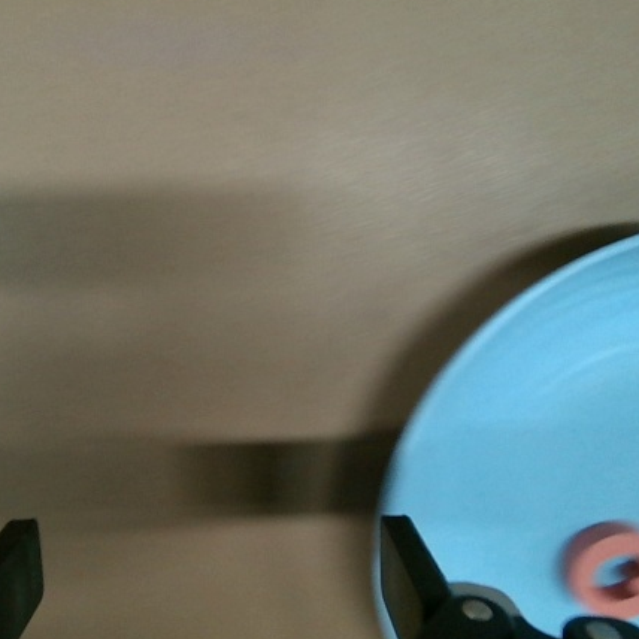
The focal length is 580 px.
### Approach-axis distance from fingertips to the blue plate at pixel <575, 400>, please. Roughly is fine.
Approx. 3 centimetres.

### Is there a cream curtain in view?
Nope.

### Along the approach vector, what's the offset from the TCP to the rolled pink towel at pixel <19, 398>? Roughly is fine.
I can't find the rolled pink towel in this picture.

